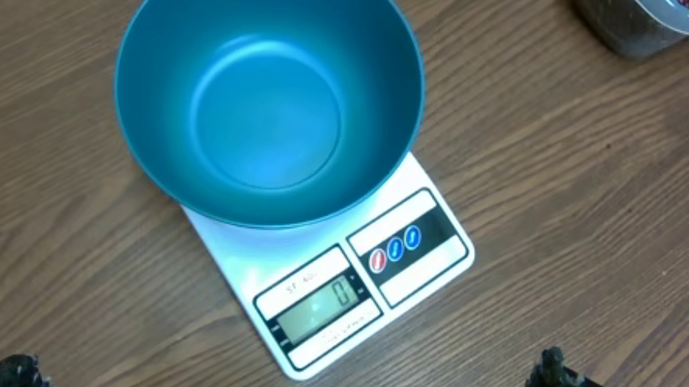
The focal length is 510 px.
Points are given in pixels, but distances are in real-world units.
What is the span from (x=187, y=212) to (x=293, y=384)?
133 mm

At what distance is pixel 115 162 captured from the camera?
1.143 feet

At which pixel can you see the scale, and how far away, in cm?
(336, 291), 32.8 cm

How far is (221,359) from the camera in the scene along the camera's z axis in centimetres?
32.3

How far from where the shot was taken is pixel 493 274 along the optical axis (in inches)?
14.47

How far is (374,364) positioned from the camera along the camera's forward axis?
0.338m

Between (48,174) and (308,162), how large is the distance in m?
0.186

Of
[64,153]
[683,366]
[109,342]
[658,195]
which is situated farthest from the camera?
[658,195]

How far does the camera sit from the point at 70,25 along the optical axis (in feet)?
1.223

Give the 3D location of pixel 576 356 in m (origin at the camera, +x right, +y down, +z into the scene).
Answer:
(0.158, 0.112, 0.360)

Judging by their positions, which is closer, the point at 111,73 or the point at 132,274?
the point at 132,274

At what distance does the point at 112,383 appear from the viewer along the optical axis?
30.9 centimetres

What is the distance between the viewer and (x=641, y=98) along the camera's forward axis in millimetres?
426

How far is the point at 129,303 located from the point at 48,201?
0.308ft

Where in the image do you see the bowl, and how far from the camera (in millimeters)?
[266,81], 340 millimeters

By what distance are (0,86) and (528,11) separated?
0.419 metres

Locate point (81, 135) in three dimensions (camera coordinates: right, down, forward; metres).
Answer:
(-0.191, -0.042, 0.350)

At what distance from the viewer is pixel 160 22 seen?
0.938 ft

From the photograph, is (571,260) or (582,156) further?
(582,156)
